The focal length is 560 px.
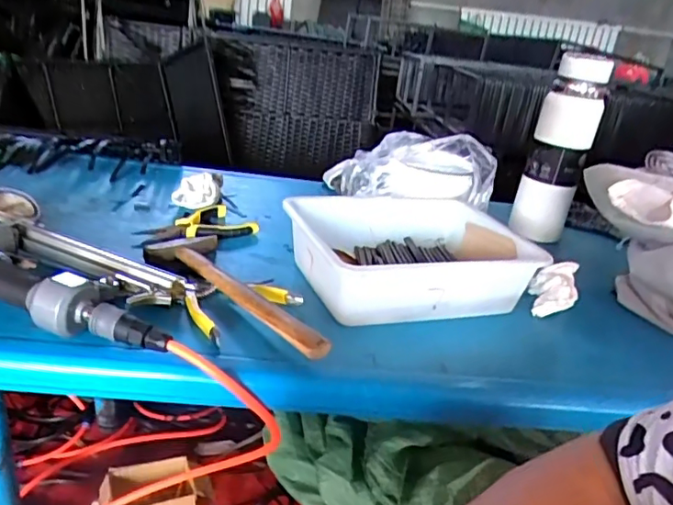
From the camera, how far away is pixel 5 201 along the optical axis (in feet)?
2.254

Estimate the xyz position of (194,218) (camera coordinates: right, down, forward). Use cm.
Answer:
(-19.4, -4.7, 75.7)

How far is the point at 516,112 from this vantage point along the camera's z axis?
1.745m

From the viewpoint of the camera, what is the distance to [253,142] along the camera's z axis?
209.9 cm

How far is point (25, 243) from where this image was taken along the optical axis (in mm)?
587

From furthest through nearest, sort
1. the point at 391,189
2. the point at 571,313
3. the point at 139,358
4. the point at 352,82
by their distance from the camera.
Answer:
1. the point at 352,82
2. the point at 391,189
3. the point at 571,313
4. the point at 139,358

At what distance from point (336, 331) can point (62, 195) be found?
1.513 ft

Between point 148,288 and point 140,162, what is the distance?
17.73 inches

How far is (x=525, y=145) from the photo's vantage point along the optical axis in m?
1.725

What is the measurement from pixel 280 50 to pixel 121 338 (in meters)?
1.702

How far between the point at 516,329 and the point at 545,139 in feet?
1.068

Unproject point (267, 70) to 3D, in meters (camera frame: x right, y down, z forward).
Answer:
(-0.258, -0.682, 2.092)

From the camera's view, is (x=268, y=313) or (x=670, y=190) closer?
(x=268, y=313)

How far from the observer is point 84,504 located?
0.913 meters

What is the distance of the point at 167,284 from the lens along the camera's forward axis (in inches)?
22.29

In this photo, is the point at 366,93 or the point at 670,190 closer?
the point at 670,190

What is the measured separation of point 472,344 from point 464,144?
0.383 meters

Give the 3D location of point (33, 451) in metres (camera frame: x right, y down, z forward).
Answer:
(-0.550, 0.361, 0.990)

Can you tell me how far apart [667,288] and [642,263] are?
0.042 m

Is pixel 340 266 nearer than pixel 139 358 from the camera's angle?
No

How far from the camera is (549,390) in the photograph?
21.67 inches

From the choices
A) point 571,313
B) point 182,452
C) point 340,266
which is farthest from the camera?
point 182,452

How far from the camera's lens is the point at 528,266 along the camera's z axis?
2.118ft
